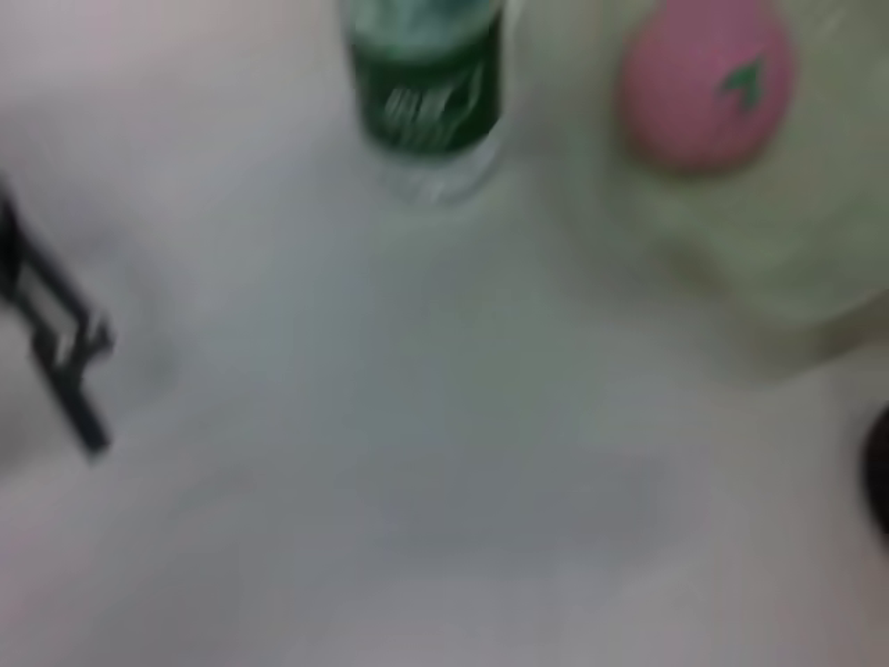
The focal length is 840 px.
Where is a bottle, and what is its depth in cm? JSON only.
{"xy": [427, 56], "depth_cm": 28.8}
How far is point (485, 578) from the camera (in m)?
0.286
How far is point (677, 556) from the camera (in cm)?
28.7
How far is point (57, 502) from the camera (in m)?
0.304
